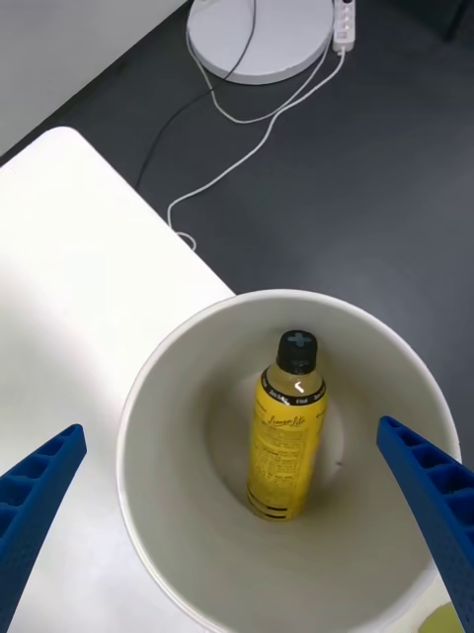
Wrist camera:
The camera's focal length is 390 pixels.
camera to the bottle distance pls
(Unit: inches)
Answer: 12.7
Across, is the bottle bigger than 5 inches?
Answer: No.
